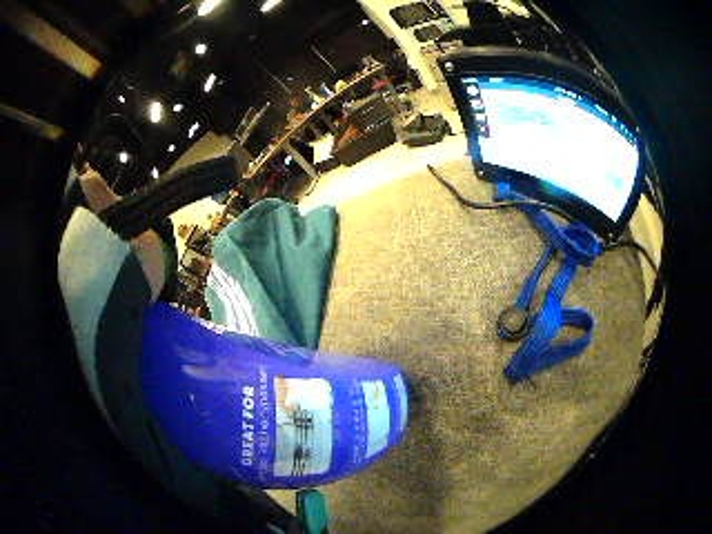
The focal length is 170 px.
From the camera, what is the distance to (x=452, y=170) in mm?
142

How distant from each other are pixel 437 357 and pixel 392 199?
0.497 feet

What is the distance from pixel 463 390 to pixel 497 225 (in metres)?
0.11

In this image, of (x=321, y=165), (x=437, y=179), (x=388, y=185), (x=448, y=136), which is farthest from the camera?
(x=321, y=165)

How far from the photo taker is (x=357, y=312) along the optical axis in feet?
0.44

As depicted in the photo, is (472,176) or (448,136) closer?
(472,176)

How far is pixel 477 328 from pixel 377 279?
0.08 m

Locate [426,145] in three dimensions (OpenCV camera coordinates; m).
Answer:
(0.495, -0.854, 1.082)

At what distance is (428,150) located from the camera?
104.3 cm

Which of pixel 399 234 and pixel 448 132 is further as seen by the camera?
pixel 448 132

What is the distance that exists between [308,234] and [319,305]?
87 millimetres

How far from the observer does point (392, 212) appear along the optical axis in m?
0.16

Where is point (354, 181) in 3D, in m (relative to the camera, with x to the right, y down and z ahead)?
(-0.059, -0.696, 1.456)

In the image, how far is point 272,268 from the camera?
168 mm

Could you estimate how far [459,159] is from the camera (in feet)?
0.47

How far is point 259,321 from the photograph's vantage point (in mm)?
147

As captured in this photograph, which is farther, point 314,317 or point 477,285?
point 314,317

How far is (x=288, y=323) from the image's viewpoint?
142 millimetres

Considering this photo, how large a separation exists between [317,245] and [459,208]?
0.14 metres

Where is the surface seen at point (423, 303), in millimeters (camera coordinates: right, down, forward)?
(43, 32, 108)

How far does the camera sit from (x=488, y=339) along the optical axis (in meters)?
0.07

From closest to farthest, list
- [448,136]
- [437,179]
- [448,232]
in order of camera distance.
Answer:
[448,232] < [437,179] < [448,136]
